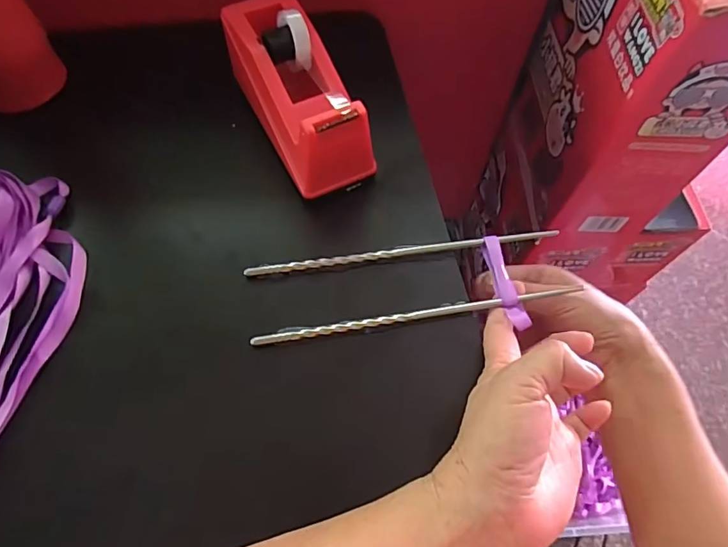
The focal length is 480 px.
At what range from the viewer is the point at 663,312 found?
121.7cm

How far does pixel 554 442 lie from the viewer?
0.878ft

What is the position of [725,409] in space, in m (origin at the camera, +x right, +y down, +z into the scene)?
(0.812, 0.304, 1.098)

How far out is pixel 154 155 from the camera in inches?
20.34

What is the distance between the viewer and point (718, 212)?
4.489 feet

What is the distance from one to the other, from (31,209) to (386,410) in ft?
0.928

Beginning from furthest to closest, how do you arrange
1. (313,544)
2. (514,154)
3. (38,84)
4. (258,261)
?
(514,154) > (38,84) > (258,261) > (313,544)

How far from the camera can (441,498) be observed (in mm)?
227

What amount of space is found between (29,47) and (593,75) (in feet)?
1.557

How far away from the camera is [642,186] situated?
1.500 feet

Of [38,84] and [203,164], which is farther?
[203,164]

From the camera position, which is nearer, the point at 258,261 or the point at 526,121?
the point at 258,261

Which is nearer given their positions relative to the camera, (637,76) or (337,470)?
(337,470)

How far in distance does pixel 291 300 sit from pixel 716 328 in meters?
1.266

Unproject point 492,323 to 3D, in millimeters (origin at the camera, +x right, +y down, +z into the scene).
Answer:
(84, 32, 315)

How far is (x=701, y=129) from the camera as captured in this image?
1.280ft

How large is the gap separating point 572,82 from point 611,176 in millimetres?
108

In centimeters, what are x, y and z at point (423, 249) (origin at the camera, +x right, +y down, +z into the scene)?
(4.2, -1.7, 34.2)

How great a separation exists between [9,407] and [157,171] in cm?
30.7

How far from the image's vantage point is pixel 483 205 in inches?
30.35

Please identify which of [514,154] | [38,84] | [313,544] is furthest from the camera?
[514,154]

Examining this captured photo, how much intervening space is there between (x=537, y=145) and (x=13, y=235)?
50.7 centimetres

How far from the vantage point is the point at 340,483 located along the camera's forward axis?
0.312 metres
